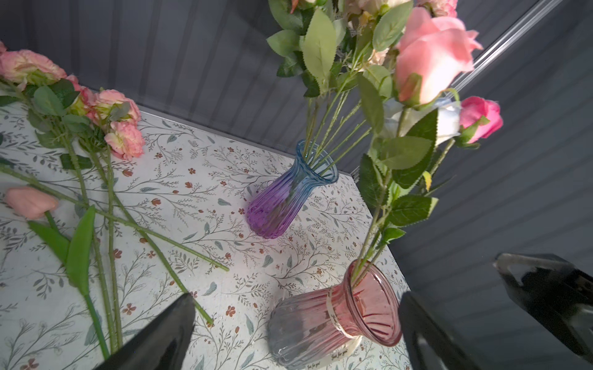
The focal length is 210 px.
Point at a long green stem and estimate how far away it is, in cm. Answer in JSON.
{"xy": [87, 297], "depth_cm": 26.7}
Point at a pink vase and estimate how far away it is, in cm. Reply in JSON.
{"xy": [305, 337], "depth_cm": 31.1}
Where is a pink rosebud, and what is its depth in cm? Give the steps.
Location: (476, 107)
Edges: (472, 96), (487, 136)
Size in the image = √((487 - 472)² + (136 - 96)²) = 43 px
Real size ≈ 5.3 cm
Distance from the camera = focal length · real size / size in the image = 210 · 5.3 / 43 = 25.9 cm
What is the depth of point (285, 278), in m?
0.462
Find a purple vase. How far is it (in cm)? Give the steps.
Location: (272, 210)
Edges: (259, 235), (325, 151)
Size in the image = √((325 - 259)² + (235 - 151)²) = 107 px
Real size ≈ 22.4 cm
Distance from the camera = focal length · real size / size in the image = 210 · 22.4 / 107 = 44.0 cm
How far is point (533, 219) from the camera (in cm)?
57.4
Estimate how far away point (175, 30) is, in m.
0.434
